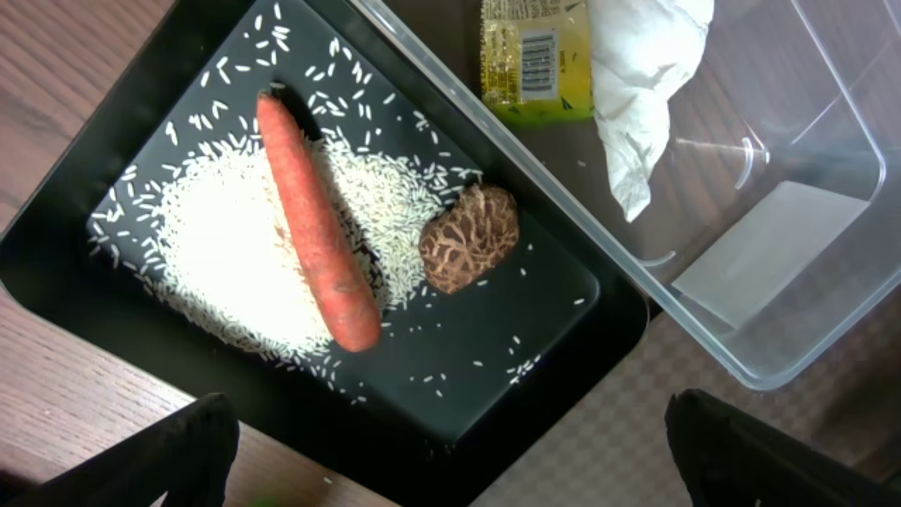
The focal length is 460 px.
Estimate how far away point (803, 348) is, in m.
0.21
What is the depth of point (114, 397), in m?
0.26
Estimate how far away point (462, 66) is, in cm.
22.9
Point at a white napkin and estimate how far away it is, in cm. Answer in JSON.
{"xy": [649, 33], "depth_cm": 21.7}
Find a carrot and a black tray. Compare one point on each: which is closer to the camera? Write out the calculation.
Carrot: at (339, 288), depth: about 22.9 cm
Black tray: at (424, 445), depth: about 30.9 cm
Depths: 22.9 < 30.9
Answer: carrot
